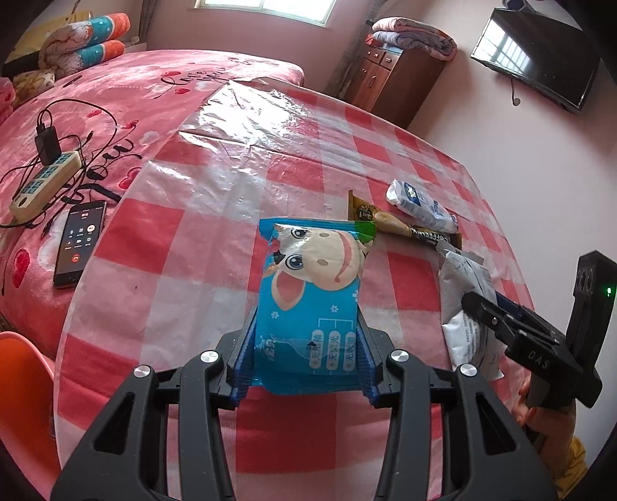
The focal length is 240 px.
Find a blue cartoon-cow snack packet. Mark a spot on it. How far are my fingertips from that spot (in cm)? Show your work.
Where the fingertips would meet: pixel (304, 313), depth ≈ 13.1 cm
Blue cartoon-cow snack packet: pixel (307, 306), depth ≈ 10.3 cm
Ahead = object depth − fingertip depth = 10.3 − 13.1 = -2.8 cm
Right of the fingertips ≈ 0.1 cm
Down from the fingertips ≈ -1.0 cm
Straight-line distance = √(ahead² + right² + down²) = √((-2.8)² + 0.1² + (-1.0)²) = 3.0 cm
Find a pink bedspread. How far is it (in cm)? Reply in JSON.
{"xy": [150, 91], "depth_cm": 47.2}
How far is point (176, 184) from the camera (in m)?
0.170
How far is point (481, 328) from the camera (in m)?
0.149
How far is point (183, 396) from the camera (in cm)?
5.4
